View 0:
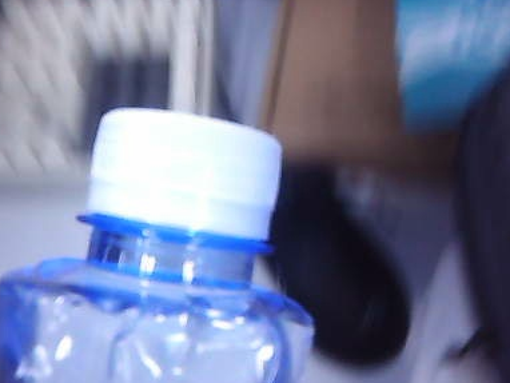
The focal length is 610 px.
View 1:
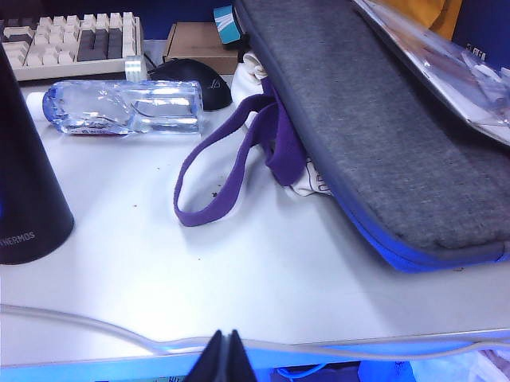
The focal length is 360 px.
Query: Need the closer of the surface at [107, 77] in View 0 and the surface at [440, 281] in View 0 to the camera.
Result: The surface at [440, 281] in View 0.
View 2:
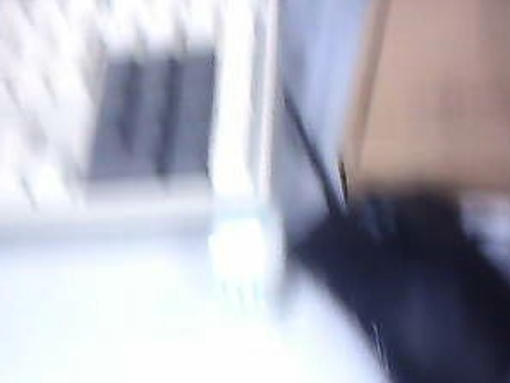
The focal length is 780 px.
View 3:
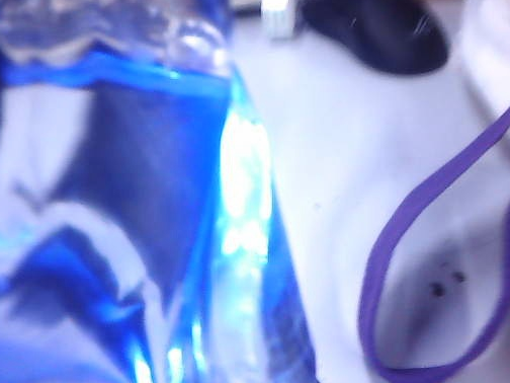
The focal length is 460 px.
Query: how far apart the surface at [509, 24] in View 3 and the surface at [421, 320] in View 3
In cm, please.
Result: 16.5 cm.
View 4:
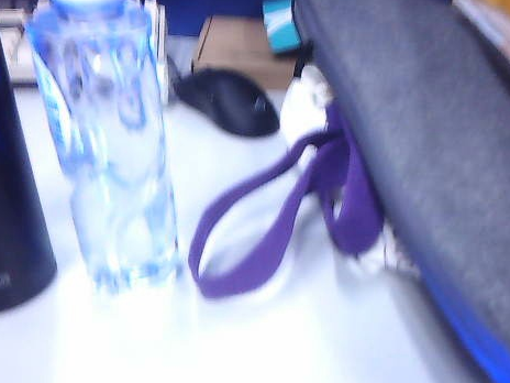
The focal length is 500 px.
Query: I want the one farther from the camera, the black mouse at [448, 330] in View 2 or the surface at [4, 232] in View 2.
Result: The surface at [4, 232] in View 2.
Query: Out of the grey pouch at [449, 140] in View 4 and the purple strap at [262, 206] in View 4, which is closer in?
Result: The grey pouch.
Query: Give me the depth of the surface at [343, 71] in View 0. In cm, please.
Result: 38.7 cm.
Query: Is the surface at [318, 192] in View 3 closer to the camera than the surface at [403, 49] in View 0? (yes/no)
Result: Yes.
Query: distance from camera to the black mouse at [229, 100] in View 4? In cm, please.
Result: 46.5 cm.
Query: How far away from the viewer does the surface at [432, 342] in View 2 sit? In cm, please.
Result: 26.5 cm.
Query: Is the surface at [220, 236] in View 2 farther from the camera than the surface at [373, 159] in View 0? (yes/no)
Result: No.
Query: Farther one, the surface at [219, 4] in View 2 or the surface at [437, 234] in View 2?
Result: The surface at [219, 4] in View 2.
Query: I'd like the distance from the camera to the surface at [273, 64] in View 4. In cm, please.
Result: 55.2 cm.
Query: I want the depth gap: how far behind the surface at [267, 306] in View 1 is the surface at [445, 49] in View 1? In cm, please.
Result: 14.4 cm.
